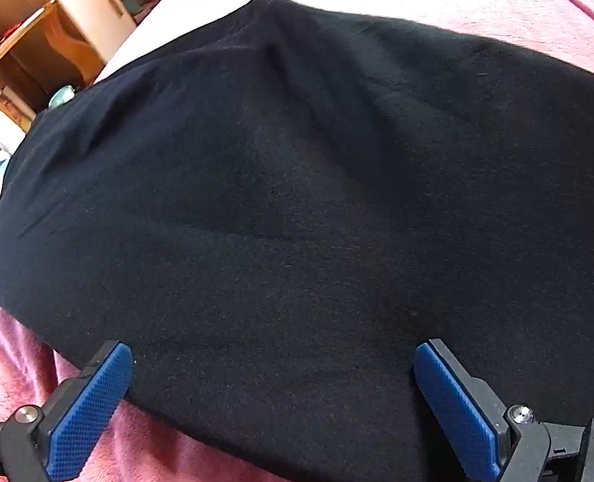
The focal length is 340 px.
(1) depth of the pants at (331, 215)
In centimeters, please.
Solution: 13.0 centimeters.
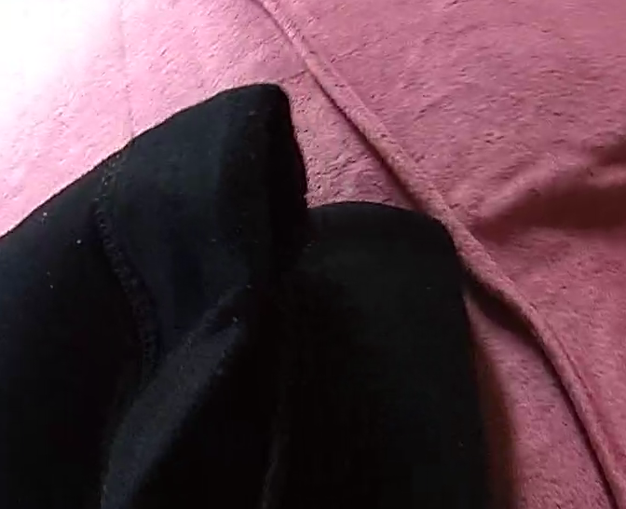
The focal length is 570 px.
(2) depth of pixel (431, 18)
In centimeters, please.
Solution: 17.2 centimeters.
